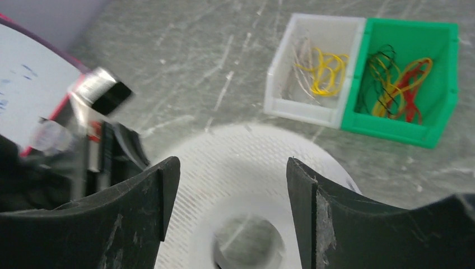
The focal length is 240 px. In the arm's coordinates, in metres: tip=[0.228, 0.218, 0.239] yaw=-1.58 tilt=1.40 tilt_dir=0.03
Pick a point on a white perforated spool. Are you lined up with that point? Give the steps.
White perforated spool: pixel (233, 158)
Spot straight below the gripper: (246, 184)
Error right in the image ≈ -0.008 m
Error up in the image ≈ 0.019 m
Image right, in the arm's axes = (cos(yaw), sin(yaw)) = (cos(-1.58), sin(-1.58)) = (-0.009, -1.000)
Image up, in the arm's axes = (-sin(yaw), cos(yaw)) = (1.000, -0.009)
Move = error right × image right + error up × image up = -0.008 × (-0.009, -1.000) + 0.019 × (1.000, -0.009) = (0.019, 0.008) m
New position = tip + move = (0.228, 0.218) + (0.019, 0.008) = (0.247, 0.226) m
Length of the move = √(0.019² + 0.008²) = 0.021 m
Lined up (within 0.02 m)? 0.021 ≥ 0.02, so no
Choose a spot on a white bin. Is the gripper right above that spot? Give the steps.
White bin: pixel (334, 33)
Spot straight below the gripper: (246, 184)
Error right in the image ≈ 0.128 m
Error up in the image ≈ 0.303 m
Image right, in the arm's axes = (cos(yaw), sin(yaw)) = (cos(-1.58), sin(-1.58)) = (-0.009, -1.000)
Image up, in the arm's axes = (-sin(yaw), cos(yaw)) = (1.000, -0.009)
Move = error right × image right + error up × image up = 0.128 × (-0.009, -1.000) + 0.303 × (1.000, -0.009) = (0.302, -0.131) m
New position = tip + move = (0.228, 0.218) + (0.302, -0.131) = (0.530, 0.087) m
Length of the move = √(0.302² + (-0.131)²) = 0.329 m
Lined up (within 0.02 m)? 0.329 ≥ 0.02, so no
